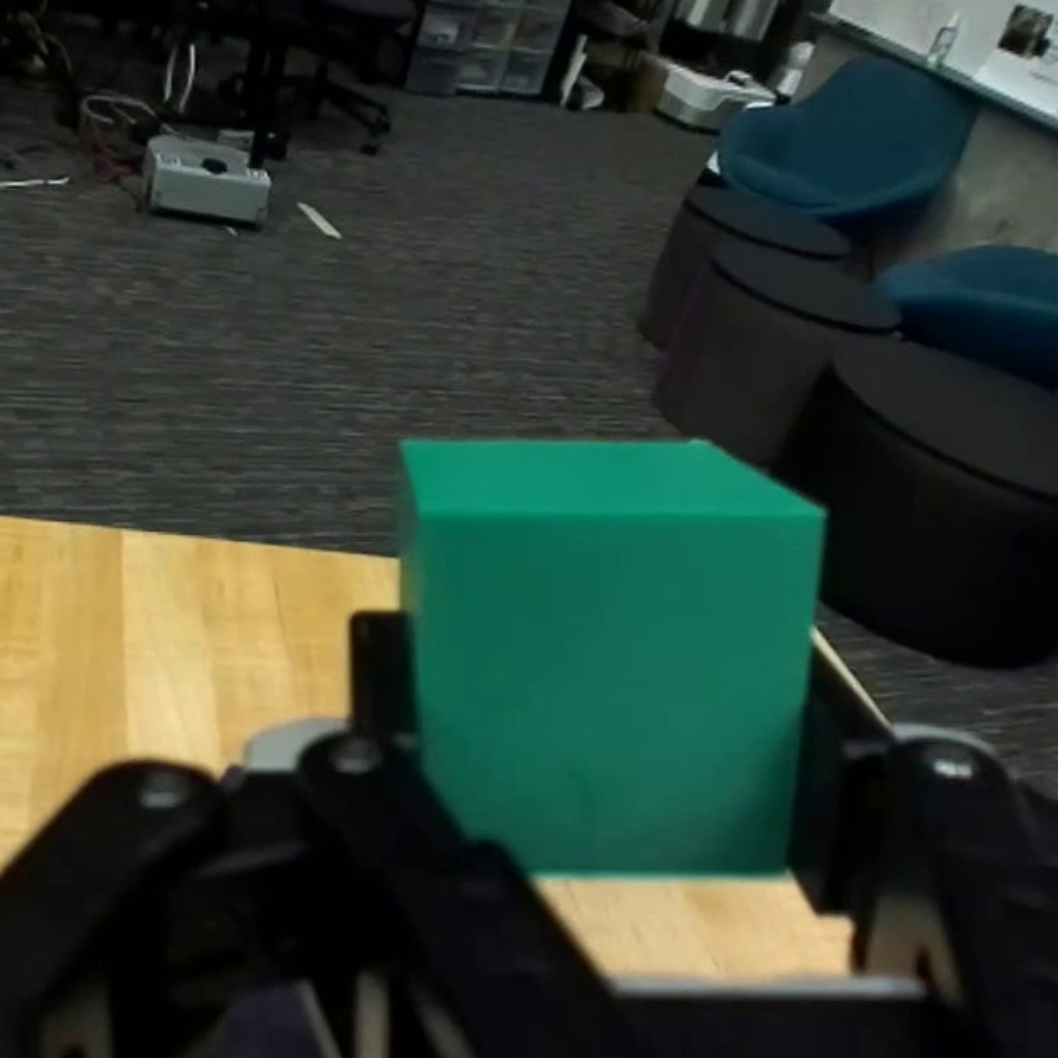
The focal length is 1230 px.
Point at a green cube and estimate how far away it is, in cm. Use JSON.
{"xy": [611, 692], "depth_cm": 14.0}
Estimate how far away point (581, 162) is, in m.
4.66
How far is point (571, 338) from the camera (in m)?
3.13
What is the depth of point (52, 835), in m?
0.11
